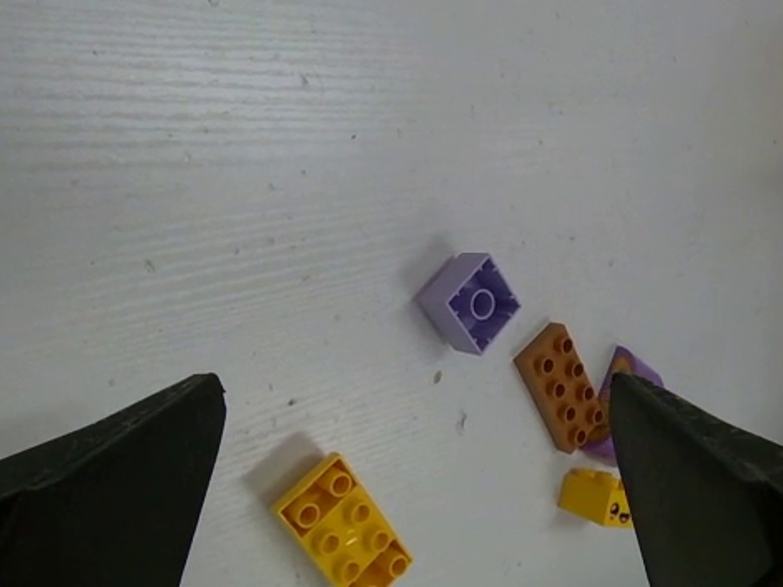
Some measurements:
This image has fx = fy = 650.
Seen from the wrist camera, the purple brick at (467, 300) is offset from the fingertips by 1.9cm right.
The axial distance from the jaws to the purple brick at (467, 300) is 9.7cm.
